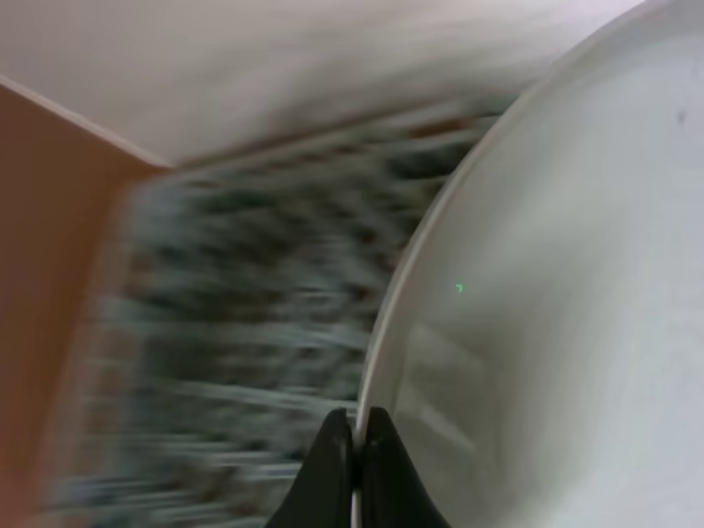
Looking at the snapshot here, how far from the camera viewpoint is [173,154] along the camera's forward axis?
677mm

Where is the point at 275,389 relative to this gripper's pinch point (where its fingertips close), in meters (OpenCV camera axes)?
(-0.075, 0.086, 0.363)

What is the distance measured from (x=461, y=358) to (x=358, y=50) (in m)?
0.37

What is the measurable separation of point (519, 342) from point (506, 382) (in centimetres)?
1.1

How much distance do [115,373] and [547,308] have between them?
0.52m

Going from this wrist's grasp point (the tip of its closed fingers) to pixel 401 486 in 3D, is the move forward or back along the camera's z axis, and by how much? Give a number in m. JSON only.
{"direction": "back", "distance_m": 0.032}

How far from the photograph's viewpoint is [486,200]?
116 millimetres

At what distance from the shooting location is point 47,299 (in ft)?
1.90

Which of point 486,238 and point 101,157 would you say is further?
point 101,157

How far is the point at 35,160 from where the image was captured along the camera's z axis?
1.895 feet

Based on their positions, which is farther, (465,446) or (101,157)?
(101,157)

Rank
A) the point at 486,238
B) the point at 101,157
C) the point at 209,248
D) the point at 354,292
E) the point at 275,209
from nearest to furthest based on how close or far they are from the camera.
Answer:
the point at 486,238
the point at 354,292
the point at 275,209
the point at 209,248
the point at 101,157

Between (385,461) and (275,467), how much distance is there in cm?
40.5

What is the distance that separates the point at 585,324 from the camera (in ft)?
0.43

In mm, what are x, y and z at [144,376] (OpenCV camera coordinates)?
(-230, 125, 533)

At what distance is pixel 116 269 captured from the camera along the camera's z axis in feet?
1.76

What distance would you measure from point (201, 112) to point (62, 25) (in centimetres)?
15.4

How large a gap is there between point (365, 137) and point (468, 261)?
0.29 metres

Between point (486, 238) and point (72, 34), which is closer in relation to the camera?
point (486, 238)

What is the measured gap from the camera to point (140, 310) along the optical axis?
0.55 m

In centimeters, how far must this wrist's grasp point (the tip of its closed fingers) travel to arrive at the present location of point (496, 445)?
4.9

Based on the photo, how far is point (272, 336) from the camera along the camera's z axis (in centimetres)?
47.5

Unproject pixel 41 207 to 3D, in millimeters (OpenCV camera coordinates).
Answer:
(-374, -68, 580)

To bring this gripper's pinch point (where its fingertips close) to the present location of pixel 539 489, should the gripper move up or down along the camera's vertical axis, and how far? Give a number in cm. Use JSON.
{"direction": "down", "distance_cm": 2.8}

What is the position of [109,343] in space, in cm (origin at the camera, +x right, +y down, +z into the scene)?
(-26.4, 8.7, 52.3)

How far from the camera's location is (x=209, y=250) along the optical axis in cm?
53.5

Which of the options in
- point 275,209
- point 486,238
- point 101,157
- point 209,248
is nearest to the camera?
point 486,238
